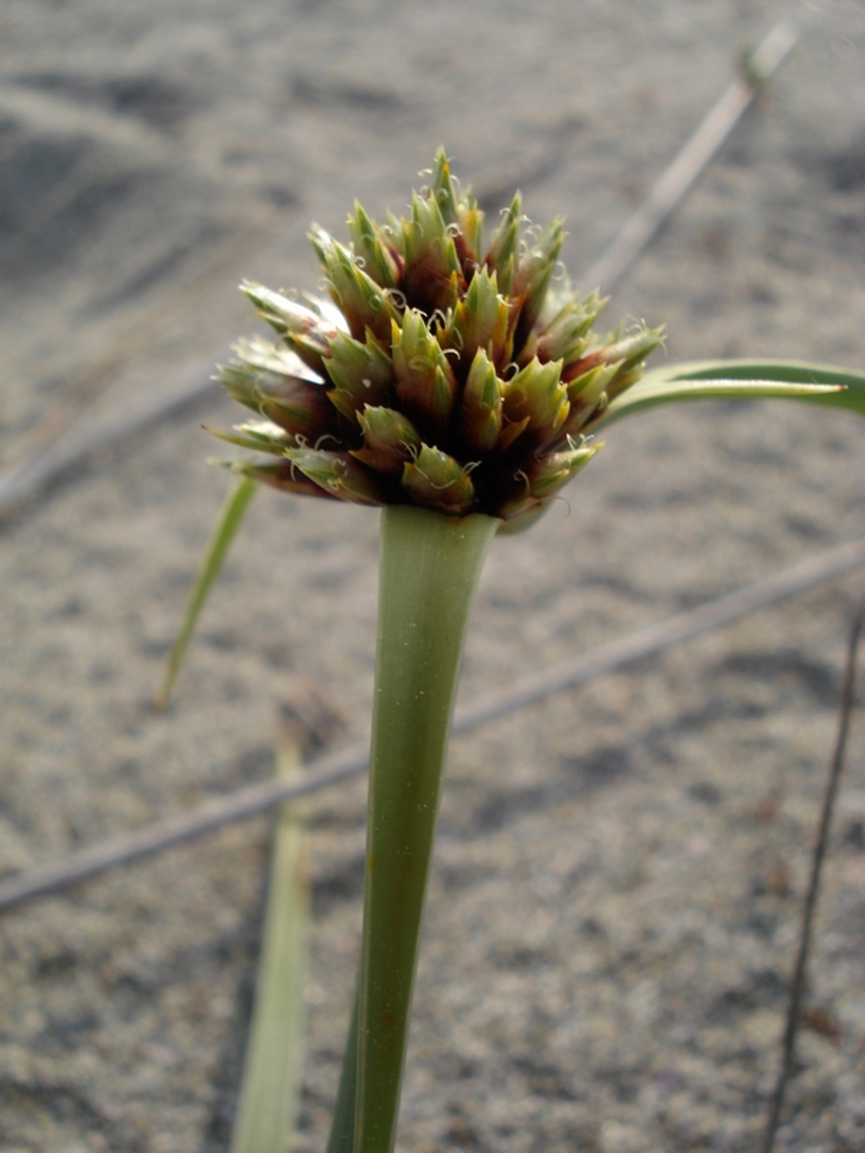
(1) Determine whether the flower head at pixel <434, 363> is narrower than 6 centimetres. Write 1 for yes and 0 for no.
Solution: 1
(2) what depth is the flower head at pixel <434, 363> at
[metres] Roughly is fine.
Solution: 0.07 metres.
